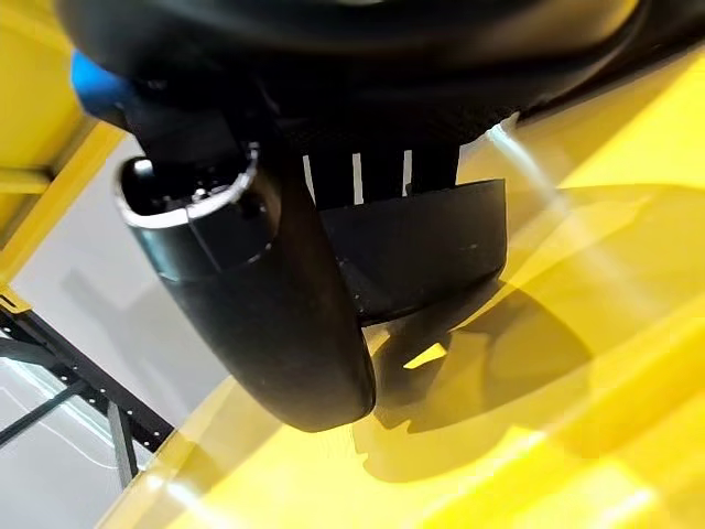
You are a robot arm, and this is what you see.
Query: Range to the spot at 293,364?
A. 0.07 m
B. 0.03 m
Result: A. 0.07 m
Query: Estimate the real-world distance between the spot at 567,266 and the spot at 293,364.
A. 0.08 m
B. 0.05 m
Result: A. 0.08 m
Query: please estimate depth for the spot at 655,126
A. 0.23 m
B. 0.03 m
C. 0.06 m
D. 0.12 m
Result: D. 0.12 m
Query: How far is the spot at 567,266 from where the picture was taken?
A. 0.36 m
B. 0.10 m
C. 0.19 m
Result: B. 0.10 m
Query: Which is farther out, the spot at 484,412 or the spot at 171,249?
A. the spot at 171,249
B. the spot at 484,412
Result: B. the spot at 484,412
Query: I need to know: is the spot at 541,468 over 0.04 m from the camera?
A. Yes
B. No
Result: A. Yes
